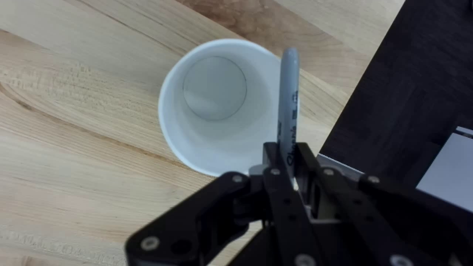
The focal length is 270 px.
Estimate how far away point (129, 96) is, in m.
0.257
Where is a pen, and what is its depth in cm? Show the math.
Position in the image: (288, 98)
Endpoints: (278, 112), (298, 113)
Apparent span = √((298 − 278)² + (113 − 112)²) = 20 px
True span ≈ 1.1 cm
Distance from the camera = focal length × true span / apparent span = 270 × 1.1 / 20 = 14.8 cm
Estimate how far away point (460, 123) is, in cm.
143.5
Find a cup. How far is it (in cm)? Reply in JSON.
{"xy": [221, 140], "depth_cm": 23.6}
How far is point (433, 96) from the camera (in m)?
1.358
